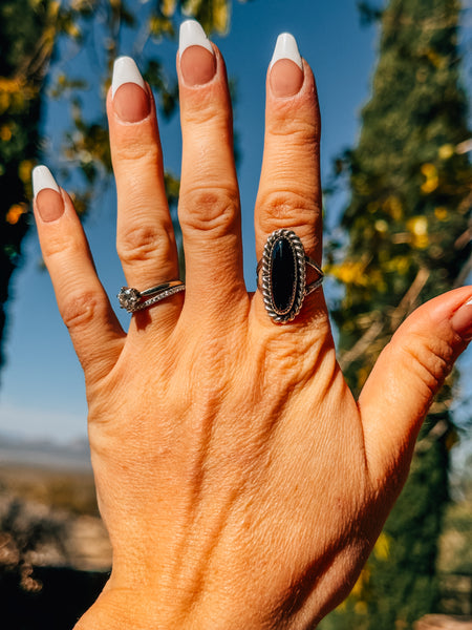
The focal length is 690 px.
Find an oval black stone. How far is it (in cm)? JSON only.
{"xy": [283, 275], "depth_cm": 19.8}
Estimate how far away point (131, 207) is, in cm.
21.9
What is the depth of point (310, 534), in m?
0.188
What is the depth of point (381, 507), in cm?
19.7
